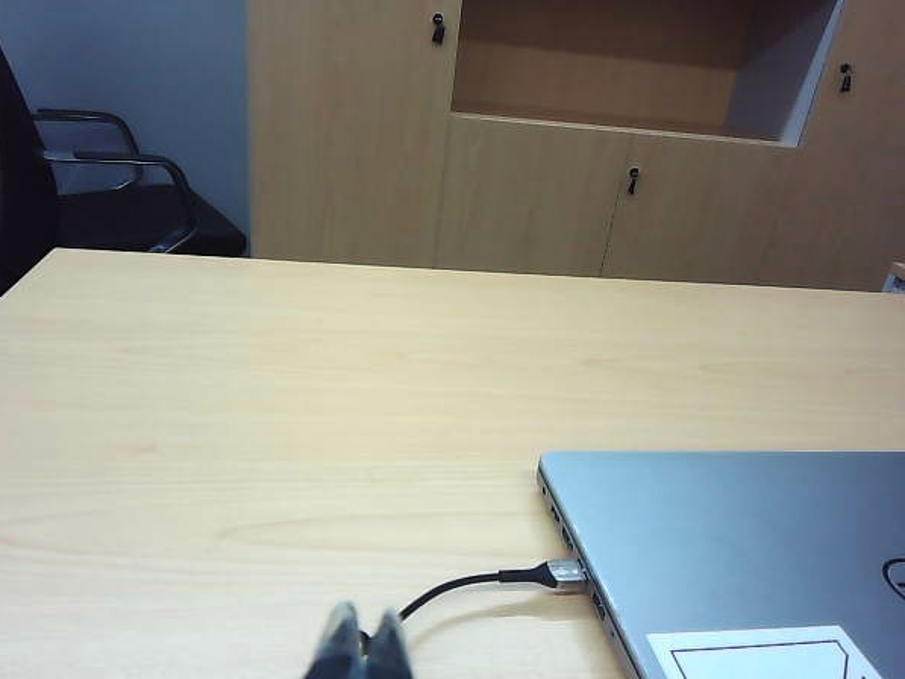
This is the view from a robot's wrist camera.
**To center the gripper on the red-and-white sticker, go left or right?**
Right.

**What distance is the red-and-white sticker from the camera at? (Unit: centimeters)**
27.0 centimeters.

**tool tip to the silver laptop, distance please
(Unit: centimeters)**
28.5 centimeters.

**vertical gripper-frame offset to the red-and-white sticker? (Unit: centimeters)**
Down by 15.8 centimeters.

